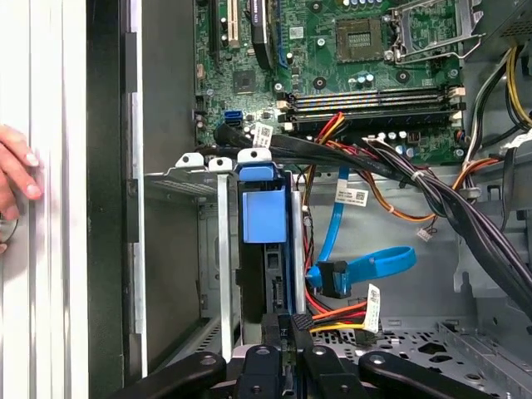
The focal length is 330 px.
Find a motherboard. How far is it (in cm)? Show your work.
Location: (283, 64)
Edge pixels: (196, 82), (460, 82)
Apparent size = 460 - 196 = 264 px
Actual size ≈ 24.4 cm
Depth = focal length · actual size / apparent size = 330 · 24.4 / 264 = 30.5 cm
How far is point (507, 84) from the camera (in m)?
0.268
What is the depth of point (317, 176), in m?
0.315
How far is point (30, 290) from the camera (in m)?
0.355
